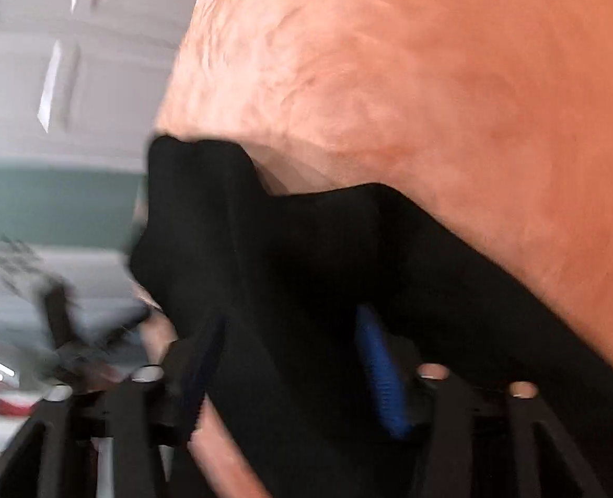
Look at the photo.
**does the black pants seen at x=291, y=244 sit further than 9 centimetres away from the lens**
Yep.

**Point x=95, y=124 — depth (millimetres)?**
Around 874 millimetres.

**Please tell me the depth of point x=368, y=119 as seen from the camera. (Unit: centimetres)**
About 16.2 centimetres.

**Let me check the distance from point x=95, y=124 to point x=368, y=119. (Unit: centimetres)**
Approximately 109.8 centimetres.

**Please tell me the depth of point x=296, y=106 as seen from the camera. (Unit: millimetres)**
The depth is 206 millimetres.

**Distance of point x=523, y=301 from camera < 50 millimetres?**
Nope.

